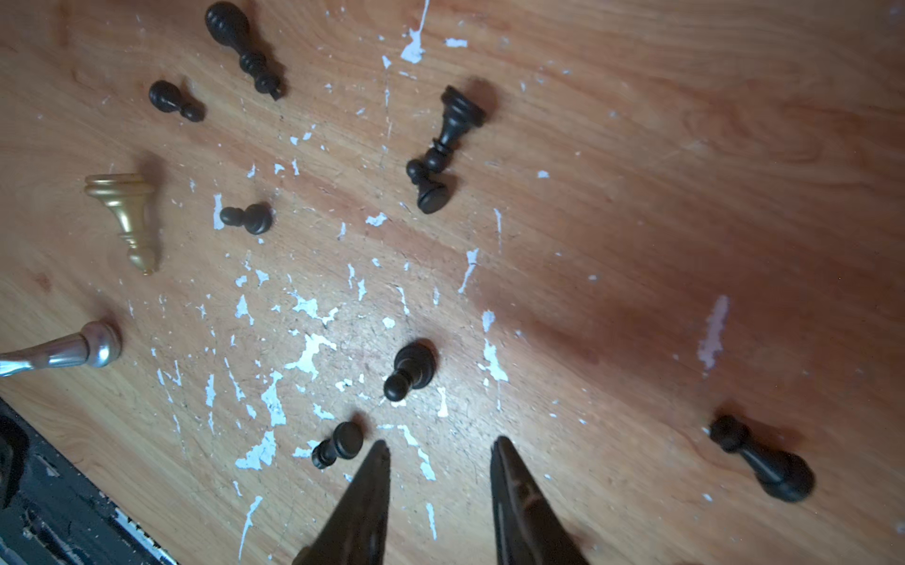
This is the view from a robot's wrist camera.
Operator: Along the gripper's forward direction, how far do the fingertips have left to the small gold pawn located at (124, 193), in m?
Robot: Approximately 0.116 metres
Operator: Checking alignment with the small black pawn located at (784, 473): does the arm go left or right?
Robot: Right
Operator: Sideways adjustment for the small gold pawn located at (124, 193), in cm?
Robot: Left: 18.2 centimetres
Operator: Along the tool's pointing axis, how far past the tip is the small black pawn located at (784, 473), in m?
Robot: Approximately 0.012 metres
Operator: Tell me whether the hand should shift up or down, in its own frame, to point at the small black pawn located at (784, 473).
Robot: Down
